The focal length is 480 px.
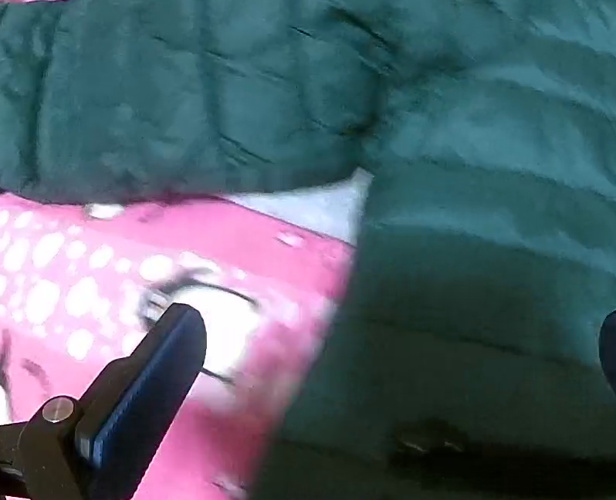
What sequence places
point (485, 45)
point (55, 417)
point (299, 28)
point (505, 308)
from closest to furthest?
point (55, 417) < point (505, 308) < point (299, 28) < point (485, 45)

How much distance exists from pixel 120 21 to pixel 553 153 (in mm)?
241

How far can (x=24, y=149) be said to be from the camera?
24.9 cm

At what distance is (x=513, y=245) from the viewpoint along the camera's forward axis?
0.610 ft

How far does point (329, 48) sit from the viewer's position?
206 mm

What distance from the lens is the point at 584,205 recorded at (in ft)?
0.643

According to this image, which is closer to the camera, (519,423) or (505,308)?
(519,423)

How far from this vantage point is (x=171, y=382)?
0.102 meters

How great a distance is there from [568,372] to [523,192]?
87 mm

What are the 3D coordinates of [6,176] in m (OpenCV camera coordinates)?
(-0.188, -0.036, 0.249)

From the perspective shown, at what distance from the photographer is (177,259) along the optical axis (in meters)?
0.217

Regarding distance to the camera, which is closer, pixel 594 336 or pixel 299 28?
pixel 594 336

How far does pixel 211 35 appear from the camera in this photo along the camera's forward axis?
0.206m

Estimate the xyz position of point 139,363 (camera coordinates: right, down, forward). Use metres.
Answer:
(-0.036, 0.024, 0.094)

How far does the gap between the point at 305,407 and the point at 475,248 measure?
94 millimetres

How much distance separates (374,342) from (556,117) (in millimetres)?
150

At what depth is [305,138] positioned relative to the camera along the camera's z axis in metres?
0.217

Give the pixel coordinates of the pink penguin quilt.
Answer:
[23,280]
